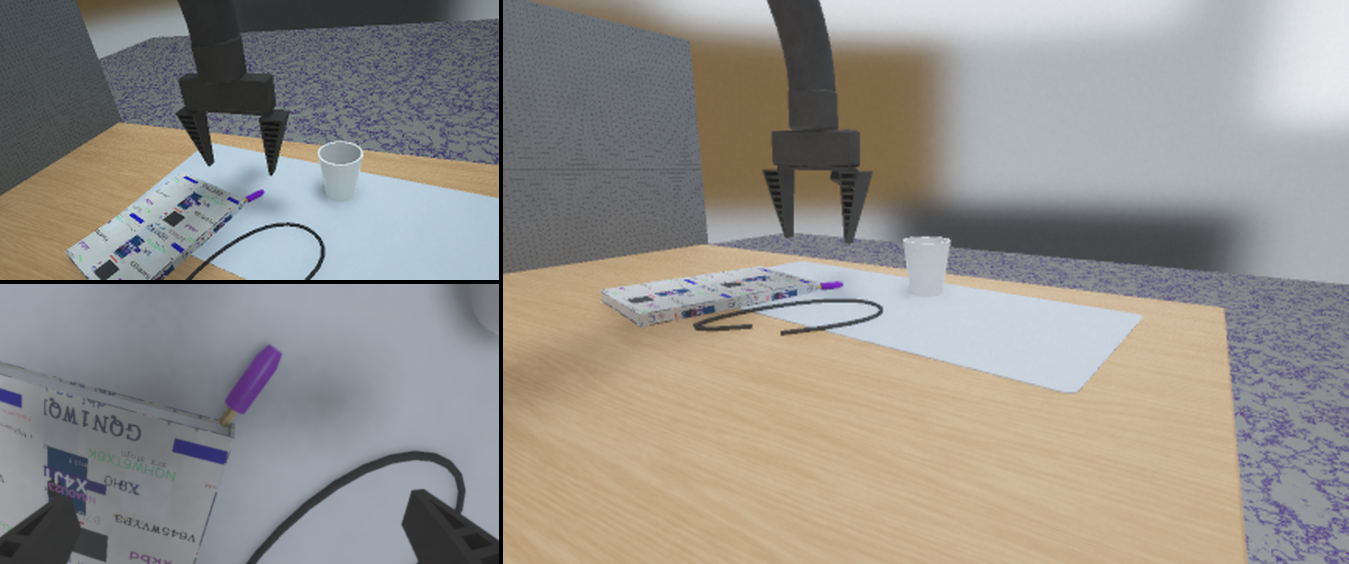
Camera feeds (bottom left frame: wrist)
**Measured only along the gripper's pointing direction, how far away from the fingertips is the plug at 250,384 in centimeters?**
roughly 6.5 cm

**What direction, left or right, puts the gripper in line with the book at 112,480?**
left

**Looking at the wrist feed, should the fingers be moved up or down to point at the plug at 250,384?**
up

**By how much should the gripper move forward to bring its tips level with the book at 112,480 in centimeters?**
roughly 6.2 cm

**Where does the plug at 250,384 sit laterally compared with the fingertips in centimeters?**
right 0.5 cm

